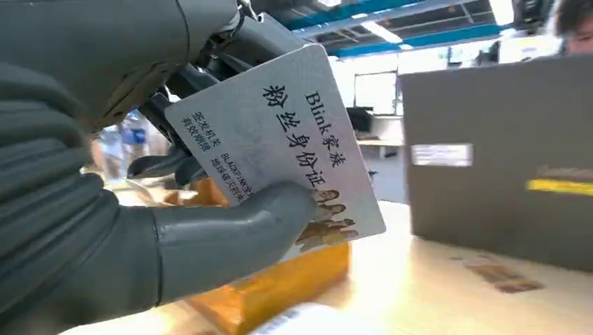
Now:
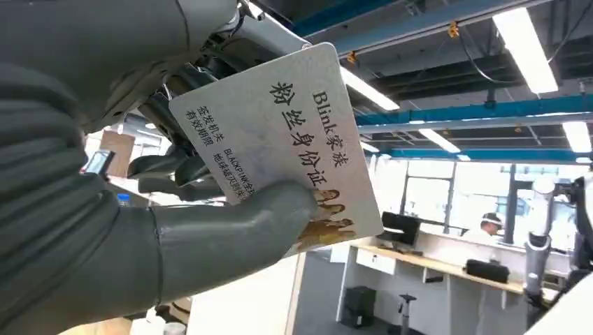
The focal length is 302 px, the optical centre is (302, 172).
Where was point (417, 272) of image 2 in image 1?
[375, 151]
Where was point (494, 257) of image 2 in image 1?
hidden
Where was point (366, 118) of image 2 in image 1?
[308, 19]
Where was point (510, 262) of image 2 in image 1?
hidden
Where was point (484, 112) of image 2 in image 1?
out of view
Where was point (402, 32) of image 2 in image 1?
out of view
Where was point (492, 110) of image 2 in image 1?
out of view
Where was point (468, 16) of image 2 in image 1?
out of view
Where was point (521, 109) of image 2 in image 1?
out of view
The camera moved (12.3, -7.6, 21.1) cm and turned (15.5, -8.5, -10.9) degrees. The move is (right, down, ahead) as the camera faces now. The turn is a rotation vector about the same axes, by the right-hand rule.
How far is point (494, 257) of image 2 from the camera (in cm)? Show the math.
Same point in image 1: hidden, so can't triangulate
Depth ≈ 211.3 cm
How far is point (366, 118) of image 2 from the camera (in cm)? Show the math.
Same point in image 1: (308, 19)
Lens distortion: small
Corrected for the turn = (308, 19) rotated by (-15.5, 8.5, 10.9) degrees = (370, 117)
Parallax in x = 370 − 366 = 4 px, too small to triangulate
Depth ≈ 464.5 cm
